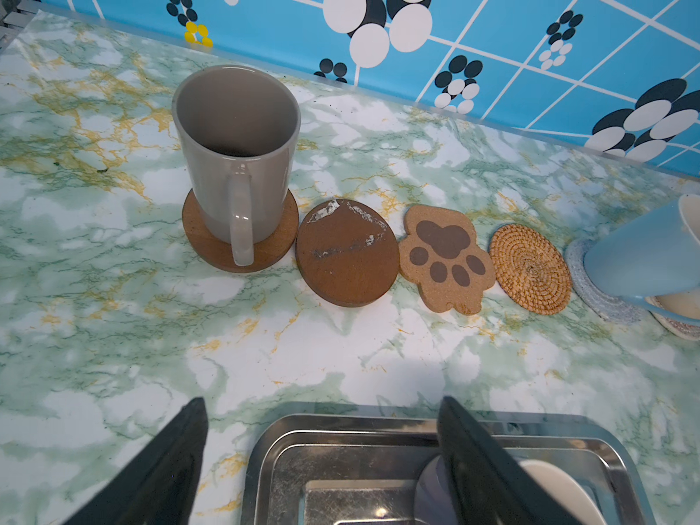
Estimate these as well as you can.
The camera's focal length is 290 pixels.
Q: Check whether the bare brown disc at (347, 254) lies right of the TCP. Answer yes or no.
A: yes
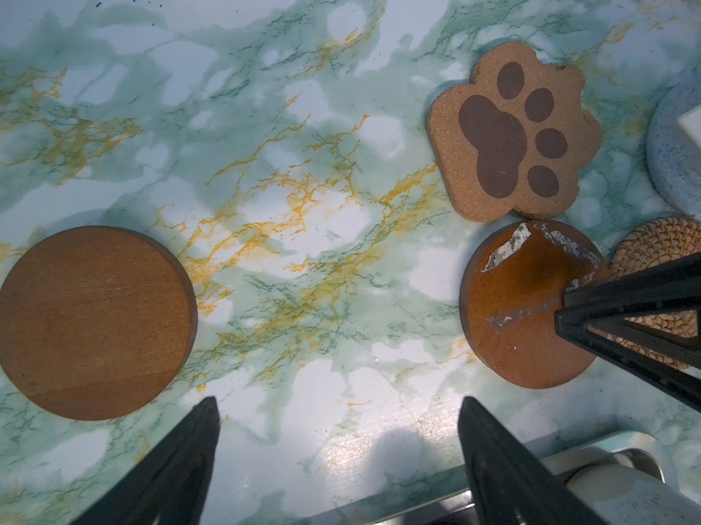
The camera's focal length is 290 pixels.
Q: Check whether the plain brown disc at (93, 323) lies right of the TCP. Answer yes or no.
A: no
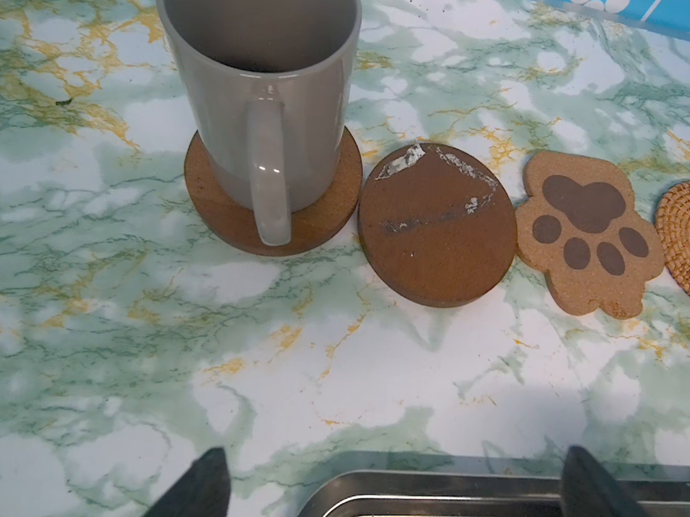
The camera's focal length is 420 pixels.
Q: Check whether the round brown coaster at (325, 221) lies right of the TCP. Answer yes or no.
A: no
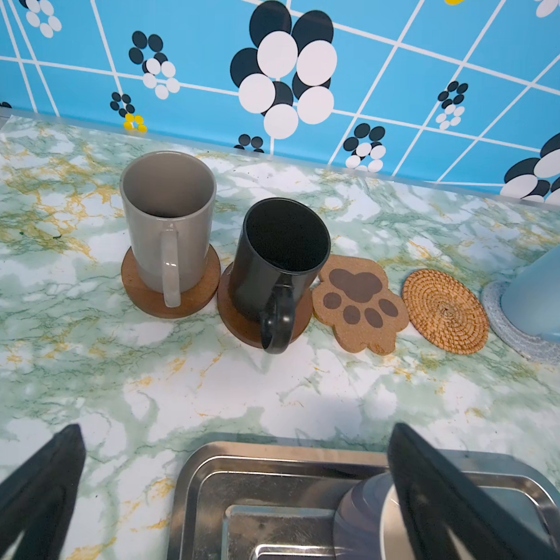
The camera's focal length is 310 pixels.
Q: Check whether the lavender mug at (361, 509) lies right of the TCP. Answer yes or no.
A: yes
